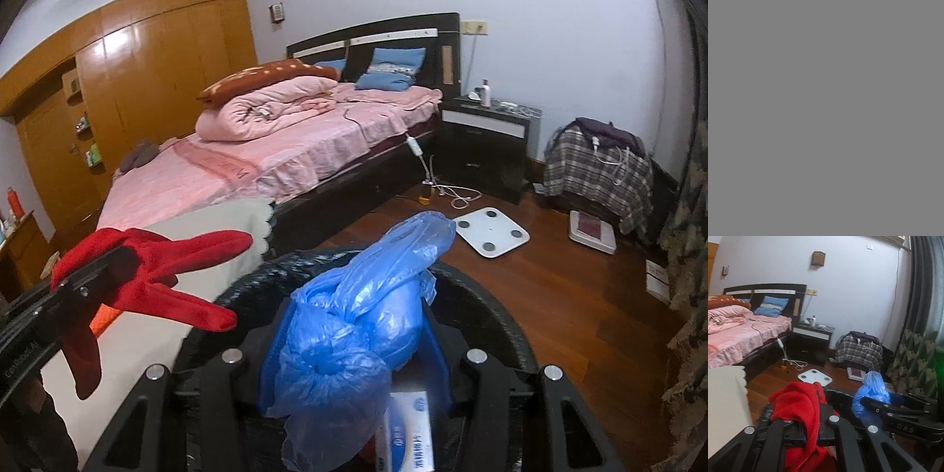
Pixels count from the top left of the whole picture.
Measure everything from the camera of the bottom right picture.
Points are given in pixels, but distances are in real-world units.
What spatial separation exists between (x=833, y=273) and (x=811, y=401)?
6.140ft

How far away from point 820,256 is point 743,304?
1247 mm

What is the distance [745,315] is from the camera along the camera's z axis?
52.35 inches

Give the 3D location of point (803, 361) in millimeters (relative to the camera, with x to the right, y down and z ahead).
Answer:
(-296, 102, 1611)

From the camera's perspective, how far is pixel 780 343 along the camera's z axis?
1363 millimetres

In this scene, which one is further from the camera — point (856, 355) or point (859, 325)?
point (859, 325)

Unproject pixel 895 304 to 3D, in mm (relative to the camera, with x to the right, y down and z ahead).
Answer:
(1008, -707, 1490)

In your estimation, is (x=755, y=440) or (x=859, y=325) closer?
(x=755, y=440)

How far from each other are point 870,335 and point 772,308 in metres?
1.362

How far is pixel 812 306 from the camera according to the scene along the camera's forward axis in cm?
171.9

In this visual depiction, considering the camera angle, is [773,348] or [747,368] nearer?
[747,368]

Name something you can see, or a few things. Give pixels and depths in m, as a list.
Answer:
- red fleece glove (797, 402): 0.090 m

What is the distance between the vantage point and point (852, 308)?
1.659 m

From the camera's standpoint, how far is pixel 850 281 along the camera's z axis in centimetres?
153.4

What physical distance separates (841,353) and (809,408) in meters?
1.495

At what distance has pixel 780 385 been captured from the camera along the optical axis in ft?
3.589

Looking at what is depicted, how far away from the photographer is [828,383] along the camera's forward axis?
4.178 ft

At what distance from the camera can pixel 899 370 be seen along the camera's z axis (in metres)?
1.328
